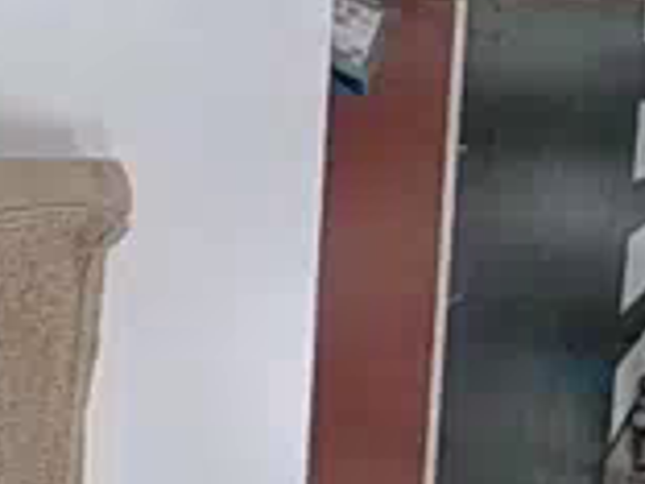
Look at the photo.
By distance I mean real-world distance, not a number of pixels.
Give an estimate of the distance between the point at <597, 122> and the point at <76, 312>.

5.04 m

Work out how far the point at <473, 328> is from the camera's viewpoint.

3.45 m

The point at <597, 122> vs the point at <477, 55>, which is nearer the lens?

The point at <477, 55>

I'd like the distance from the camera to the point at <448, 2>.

2.84 m

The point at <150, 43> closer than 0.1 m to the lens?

No

